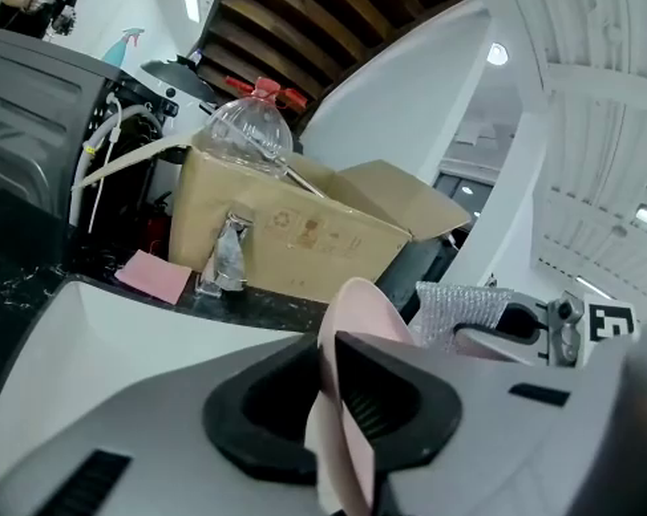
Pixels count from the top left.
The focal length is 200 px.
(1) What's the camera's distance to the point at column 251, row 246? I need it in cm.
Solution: 38.6 cm
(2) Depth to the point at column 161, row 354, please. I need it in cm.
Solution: 20.6 cm
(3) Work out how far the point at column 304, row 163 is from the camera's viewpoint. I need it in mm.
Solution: 824 mm
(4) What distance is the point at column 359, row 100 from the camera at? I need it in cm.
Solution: 129.4 cm
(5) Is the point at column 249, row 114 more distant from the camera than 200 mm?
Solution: yes
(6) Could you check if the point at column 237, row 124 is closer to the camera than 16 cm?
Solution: no
